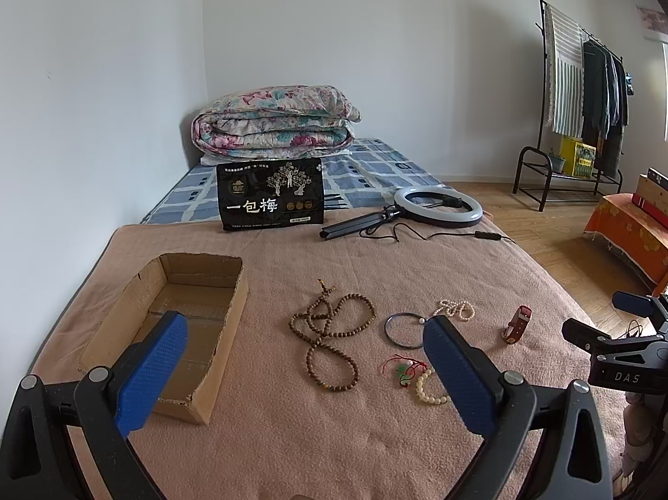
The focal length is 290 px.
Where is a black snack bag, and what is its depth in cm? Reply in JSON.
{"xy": [263, 193], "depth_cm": 62.2}
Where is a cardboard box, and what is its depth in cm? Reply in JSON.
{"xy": [204, 287], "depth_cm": 46.2}
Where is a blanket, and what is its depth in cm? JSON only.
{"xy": [279, 122], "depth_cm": 117.4}
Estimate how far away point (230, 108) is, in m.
1.09
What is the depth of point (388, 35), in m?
1.38
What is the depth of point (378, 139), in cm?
160.2
